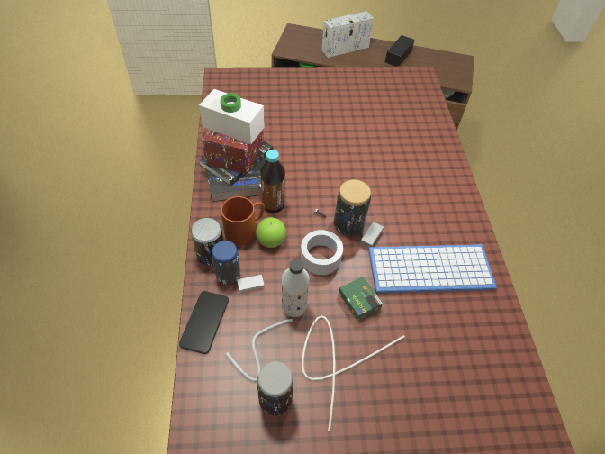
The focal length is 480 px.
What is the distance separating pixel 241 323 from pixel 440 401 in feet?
1.542

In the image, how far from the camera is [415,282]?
1.191 metres

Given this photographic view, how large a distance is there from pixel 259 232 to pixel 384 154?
50.4cm

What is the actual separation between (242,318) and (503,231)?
1594mm

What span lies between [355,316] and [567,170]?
6.392 feet

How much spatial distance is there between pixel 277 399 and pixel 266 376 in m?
0.046

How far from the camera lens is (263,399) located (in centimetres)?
93.9

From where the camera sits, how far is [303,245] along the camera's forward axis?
1206 mm

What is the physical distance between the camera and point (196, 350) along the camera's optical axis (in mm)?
1074

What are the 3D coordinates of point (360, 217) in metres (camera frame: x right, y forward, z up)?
(0.147, 1.224, 0.024)

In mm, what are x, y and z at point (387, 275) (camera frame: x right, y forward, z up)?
(211, 1200, -119)

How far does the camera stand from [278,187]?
1.245 meters

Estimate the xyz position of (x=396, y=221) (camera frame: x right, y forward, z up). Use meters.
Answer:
(0.258, 1.324, 0.016)

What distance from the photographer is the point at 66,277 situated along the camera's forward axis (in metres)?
2.039

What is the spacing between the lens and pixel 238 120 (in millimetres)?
1216

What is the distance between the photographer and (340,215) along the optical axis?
4.046ft

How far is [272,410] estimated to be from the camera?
0.970 meters

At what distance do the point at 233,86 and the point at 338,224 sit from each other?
0.688 metres
